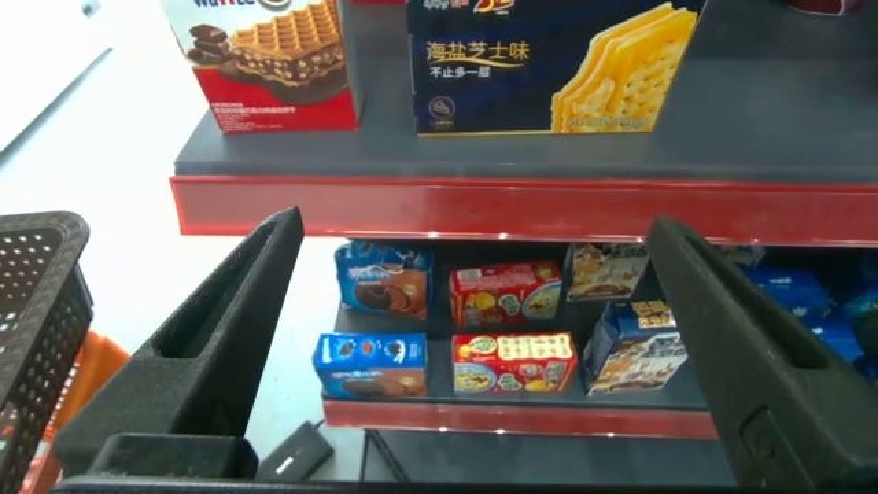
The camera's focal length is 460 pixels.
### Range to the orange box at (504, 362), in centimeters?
55.2

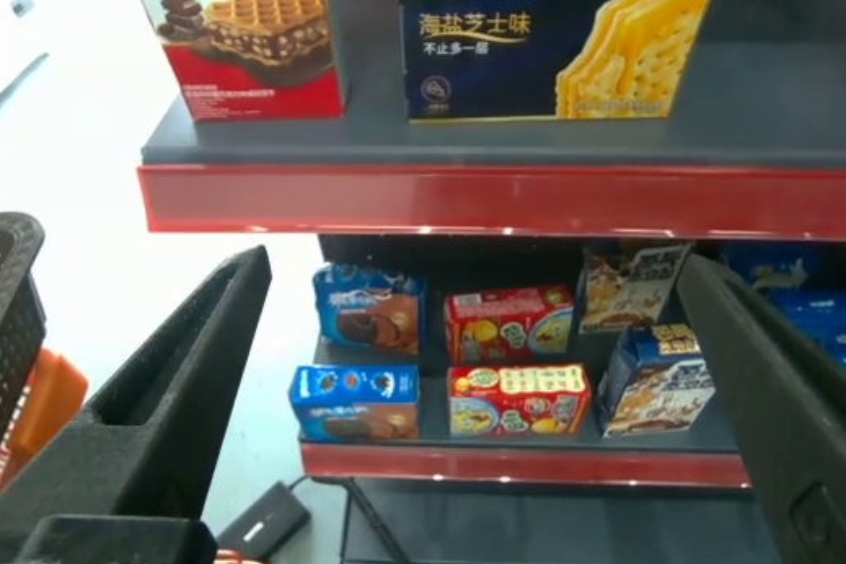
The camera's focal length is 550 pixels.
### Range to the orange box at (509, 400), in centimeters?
57.6

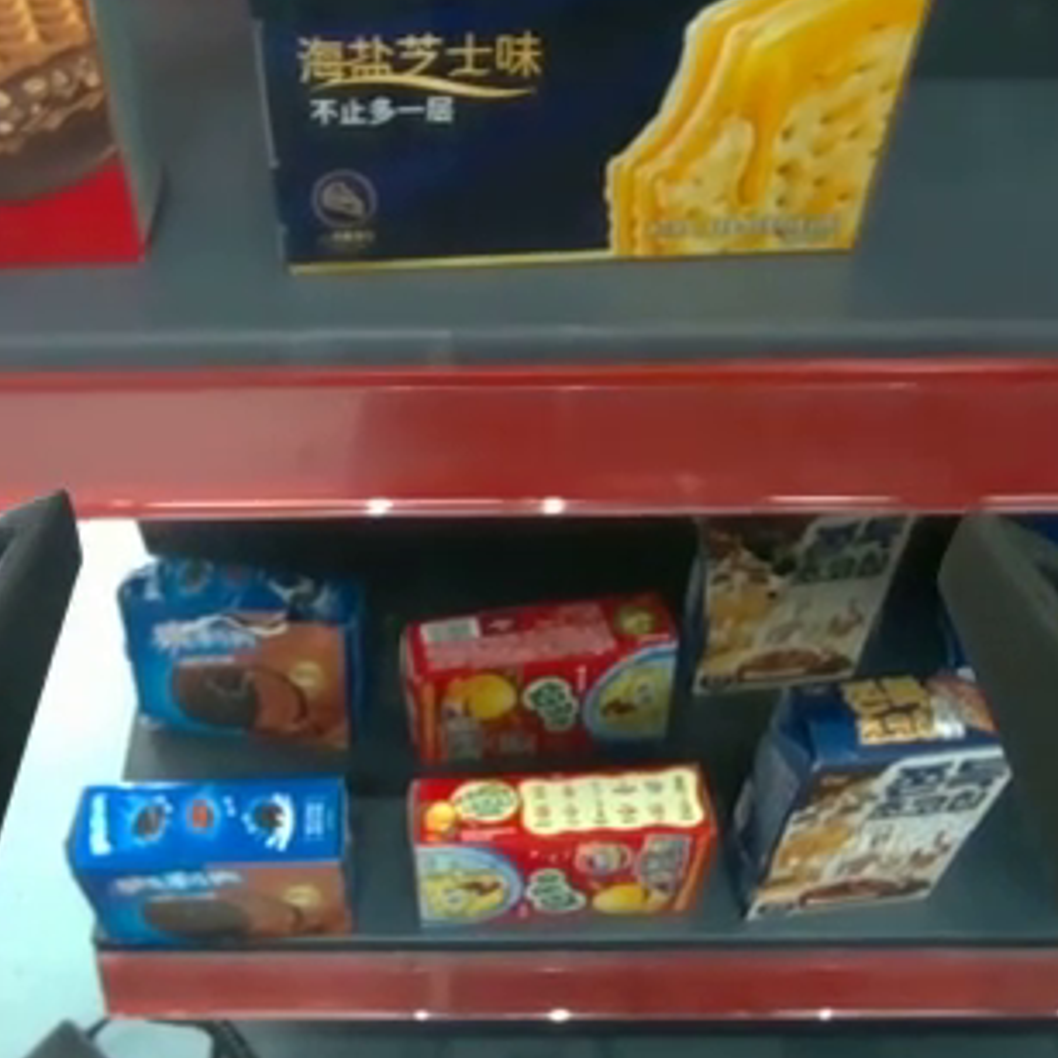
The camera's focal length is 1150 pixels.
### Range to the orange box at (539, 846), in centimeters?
56.6

